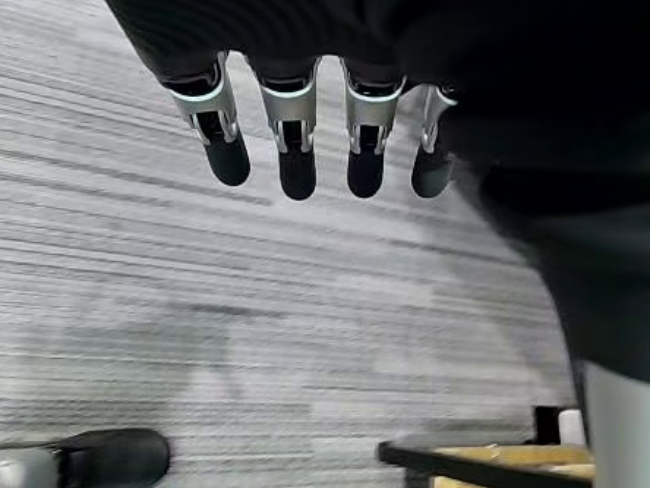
pixel [397, 268] range from camera: 68.4 centimetres
pixel [302, 377] vs pixel [371, 151] farther: pixel [302, 377]
estimated depth of pixel [183, 408]: 52.4 centimetres
camera range to pixel [150, 189]: 58.5 centimetres
pixel [546, 367] distance from lens: 73.7 centimetres
range to pixel [189, 370]: 53.8 centimetres
